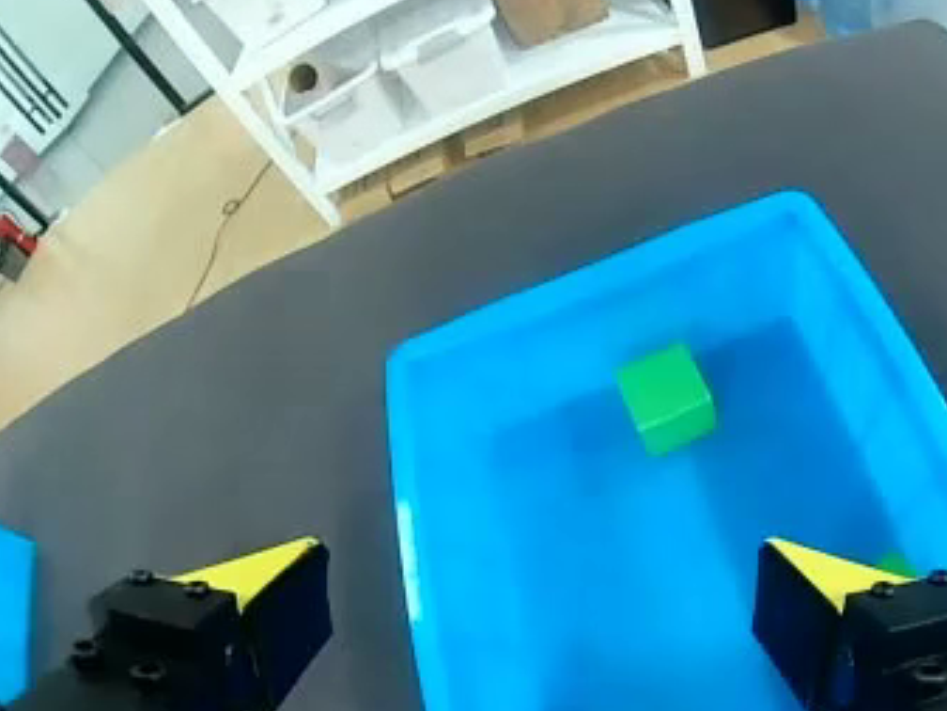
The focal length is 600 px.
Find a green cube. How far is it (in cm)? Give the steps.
Position in the image: (666, 390)
Opposite edges: (647, 355), (687, 442)
Size in the image = √((687 − 647)² + (442 − 355)²) = 96 px
Actual size ≈ 3.7 cm
Distance from the camera = focal length × actual size / size in the image = 600 × 3.7 / 96 = 23.1 cm
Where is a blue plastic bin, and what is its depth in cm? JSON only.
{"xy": [579, 565], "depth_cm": 22.1}
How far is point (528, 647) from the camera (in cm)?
21.0
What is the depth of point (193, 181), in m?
2.139
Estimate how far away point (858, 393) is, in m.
0.199
